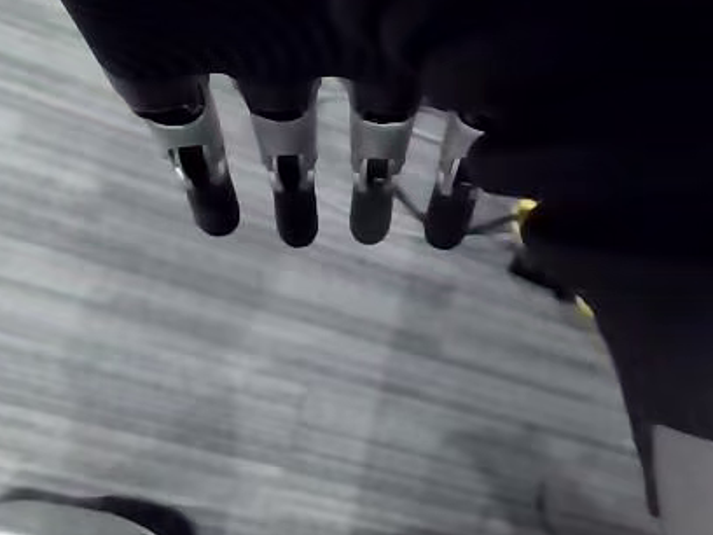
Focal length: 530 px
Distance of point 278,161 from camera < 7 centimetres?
nope
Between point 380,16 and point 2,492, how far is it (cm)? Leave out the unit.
60.9
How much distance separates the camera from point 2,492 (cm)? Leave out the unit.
48.8
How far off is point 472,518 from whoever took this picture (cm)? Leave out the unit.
62.3
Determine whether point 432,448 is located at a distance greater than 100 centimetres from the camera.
nope
